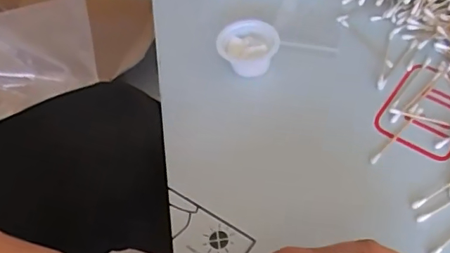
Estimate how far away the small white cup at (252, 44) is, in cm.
44.7
